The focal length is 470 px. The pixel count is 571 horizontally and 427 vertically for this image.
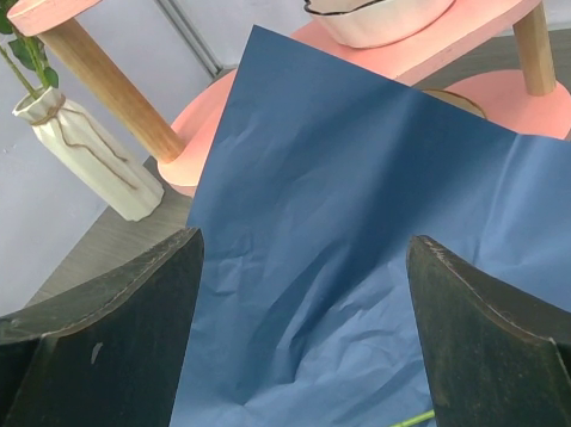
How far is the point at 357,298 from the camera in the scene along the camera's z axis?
17.08 inches

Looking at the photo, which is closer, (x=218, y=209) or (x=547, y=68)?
(x=218, y=209)

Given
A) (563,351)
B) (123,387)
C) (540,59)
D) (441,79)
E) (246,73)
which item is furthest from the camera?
(441,79)

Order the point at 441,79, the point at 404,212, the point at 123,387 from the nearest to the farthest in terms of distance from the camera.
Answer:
1. the point at 123,387
2. the point at 404,212
3. the point at 441,79

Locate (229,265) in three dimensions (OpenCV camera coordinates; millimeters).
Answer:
(-46, 43, 401)

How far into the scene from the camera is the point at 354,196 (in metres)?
0.384

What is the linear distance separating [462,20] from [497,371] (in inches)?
13.20

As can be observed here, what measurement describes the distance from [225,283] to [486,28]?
0.292 m

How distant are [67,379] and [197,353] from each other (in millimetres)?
389

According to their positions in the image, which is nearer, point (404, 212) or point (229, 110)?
point (229, 110)

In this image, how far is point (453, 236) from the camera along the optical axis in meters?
0.424

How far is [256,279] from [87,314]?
1.069 ft

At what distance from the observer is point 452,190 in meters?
0.416

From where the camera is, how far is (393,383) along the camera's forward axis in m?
0.400

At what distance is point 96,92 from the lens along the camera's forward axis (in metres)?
0.380

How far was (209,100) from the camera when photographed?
0.477m

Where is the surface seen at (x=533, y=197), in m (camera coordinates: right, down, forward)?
(0.222, -0.014, 0.406)

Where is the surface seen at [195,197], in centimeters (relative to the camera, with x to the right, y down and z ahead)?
(-7.0, -1.3, 37.1)

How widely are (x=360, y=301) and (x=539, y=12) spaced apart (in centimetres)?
31.6

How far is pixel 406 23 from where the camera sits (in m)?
0.355

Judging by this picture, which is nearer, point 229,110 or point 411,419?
point 229,110

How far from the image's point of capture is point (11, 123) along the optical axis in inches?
31.50

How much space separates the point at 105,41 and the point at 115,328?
0.933 metres
